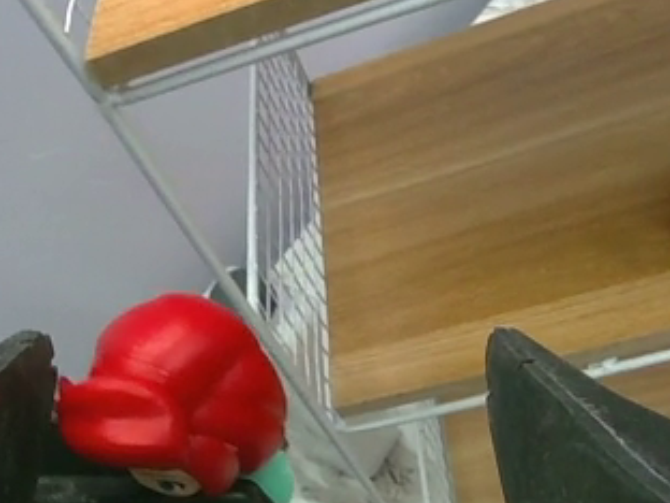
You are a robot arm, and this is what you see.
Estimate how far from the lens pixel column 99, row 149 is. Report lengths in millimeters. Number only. 575
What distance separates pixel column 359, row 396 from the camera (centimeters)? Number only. 30.4
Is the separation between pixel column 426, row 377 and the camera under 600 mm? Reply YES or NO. YES
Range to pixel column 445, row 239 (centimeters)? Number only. 33.4
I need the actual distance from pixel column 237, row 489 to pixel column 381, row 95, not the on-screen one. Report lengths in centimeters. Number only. 27.8
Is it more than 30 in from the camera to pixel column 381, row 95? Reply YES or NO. NO
